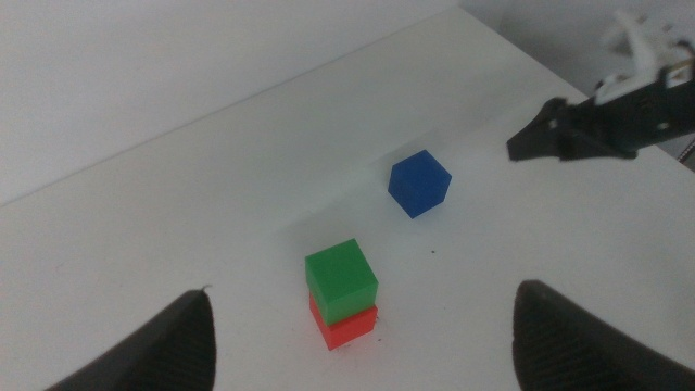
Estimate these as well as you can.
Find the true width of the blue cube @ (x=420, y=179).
6.9 centimeters
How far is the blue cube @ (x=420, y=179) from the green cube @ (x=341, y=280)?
18.7 centimeters
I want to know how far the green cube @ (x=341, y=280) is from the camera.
41.8 centimeters
